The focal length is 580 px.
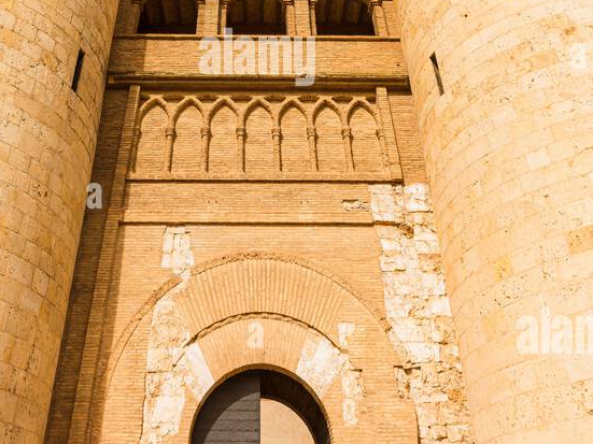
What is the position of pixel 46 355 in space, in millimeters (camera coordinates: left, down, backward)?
(2667, 1361, -6411)

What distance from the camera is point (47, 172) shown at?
6611mm

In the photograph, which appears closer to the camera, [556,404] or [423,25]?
[556,404]

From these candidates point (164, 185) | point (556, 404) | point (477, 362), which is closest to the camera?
point (556, 404)

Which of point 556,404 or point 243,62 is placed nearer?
point 556,404

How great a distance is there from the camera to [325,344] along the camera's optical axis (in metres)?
7.36

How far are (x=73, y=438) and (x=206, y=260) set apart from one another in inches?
95.2

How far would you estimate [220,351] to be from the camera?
7250mm

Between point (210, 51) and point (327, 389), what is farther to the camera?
point (210, 51)

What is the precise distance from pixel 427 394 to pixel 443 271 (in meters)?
1.51

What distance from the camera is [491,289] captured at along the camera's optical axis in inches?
258

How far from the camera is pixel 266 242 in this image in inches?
311

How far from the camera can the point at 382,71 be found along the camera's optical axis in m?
9.69

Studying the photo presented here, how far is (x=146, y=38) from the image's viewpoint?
377 inches

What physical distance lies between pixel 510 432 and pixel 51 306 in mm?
4800

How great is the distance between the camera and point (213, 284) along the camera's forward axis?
7.60m

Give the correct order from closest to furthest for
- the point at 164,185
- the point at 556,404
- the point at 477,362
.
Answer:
1. the point at 556,404
2. the point at 477,362
3. the point at 164,185

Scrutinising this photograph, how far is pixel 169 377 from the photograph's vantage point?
23.3 ft

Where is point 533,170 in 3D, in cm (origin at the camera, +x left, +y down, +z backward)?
(-247, -59, -634)

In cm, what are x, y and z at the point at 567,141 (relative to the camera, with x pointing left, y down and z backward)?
(-279, -88, -622)

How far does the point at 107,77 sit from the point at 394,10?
538cm

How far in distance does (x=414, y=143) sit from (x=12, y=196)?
570 cm

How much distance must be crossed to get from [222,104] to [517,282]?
5027 millimetres
